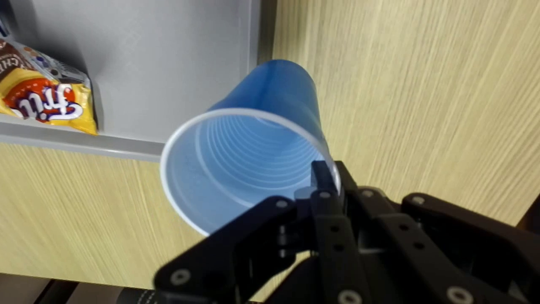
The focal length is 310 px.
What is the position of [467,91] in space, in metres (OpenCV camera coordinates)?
(0.192, -0.056, 0.304)

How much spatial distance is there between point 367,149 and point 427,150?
0.066 metres

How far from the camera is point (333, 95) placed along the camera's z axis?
32.3cm

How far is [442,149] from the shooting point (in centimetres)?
34.7

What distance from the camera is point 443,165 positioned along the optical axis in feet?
1.184

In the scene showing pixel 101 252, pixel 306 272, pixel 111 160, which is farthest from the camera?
pixel 101 252

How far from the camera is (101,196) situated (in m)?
0.462

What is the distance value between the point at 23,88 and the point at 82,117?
5.9 cm

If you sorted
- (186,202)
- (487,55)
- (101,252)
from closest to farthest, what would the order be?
(186,202), (487,55), (101,252)

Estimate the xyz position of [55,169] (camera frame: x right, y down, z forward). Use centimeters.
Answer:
(-30.9, 3.0, 43.7)

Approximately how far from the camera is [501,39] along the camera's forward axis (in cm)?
27.3

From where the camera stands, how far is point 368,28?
0.279 m

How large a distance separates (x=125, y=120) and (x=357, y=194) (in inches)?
12.82

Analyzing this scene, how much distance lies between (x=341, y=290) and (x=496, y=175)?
38.0 cm

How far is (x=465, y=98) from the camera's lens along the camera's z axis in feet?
1.013

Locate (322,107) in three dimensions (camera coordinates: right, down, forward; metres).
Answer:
(0.053, -0.045, 0.332)

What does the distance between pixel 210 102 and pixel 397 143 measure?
8.49 inches

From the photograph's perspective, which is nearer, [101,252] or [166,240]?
[166,240]

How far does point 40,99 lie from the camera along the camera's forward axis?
0.334m

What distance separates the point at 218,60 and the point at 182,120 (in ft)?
0.295

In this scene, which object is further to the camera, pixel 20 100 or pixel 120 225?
pixel 120 225

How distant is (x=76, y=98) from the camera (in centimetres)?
33.7

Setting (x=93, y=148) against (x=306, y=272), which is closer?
(x=306, y=272)
